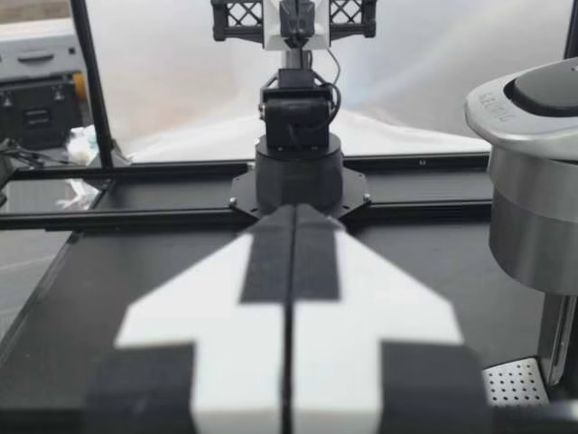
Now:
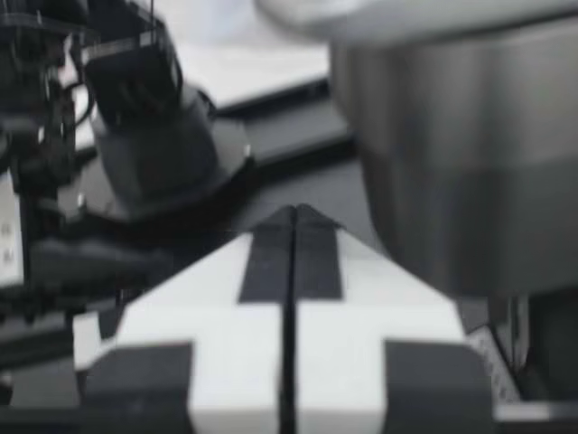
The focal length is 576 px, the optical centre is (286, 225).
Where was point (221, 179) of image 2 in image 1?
[342, 210]
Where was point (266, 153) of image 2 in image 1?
[379, 202]
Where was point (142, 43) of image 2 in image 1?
[317, 98]
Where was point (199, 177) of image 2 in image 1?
[325, 206]
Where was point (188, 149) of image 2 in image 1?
[324, 183]
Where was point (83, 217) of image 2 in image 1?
[229, 214]
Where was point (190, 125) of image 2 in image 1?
[331, 165]
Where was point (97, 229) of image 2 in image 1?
[238, 226]
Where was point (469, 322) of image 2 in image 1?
[517, 357]
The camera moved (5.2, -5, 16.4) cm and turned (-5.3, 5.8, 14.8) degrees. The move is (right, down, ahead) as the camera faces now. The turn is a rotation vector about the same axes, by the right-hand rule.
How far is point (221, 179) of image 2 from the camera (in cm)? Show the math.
Match in image 1: (342, 210)
Lens distortion: small
Corrected for the turn = (342, 210) rotated by (5.3, -5.8, -14.8) degrees = (272, 151)
Parallax in x = 272 − 221 = 51 px
Pixels from centre = 272 − 286 = -14 px
Depth = (focal length × move right − pixels from centre × move ahead) / parallax = (576 × 5.2 − (-14) × 16.4) / 51 = (2995.2 − (-229.6)) / 51 = 3224.8 / 51 = 63.2 cm
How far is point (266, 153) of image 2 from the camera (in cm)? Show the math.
Match in image 1: (379, 202)
Lens distortion: small
Corrected for the turn = (379, 202) rotated by (5.3, -5.8, -14.8) degrees = (305, 134)
Parallax in x = 305 − 266 = 39 px
Pixels from centre = 305 − 286 = 19 px
Depth = (focal length × move right − pixels from centre × move ahead) / parallax = (576 × 5.2 − 19 × 16.4) / 39 = (2995.2 − 311.6) / 39 = 2683.6 / 39 = 68.8 cm
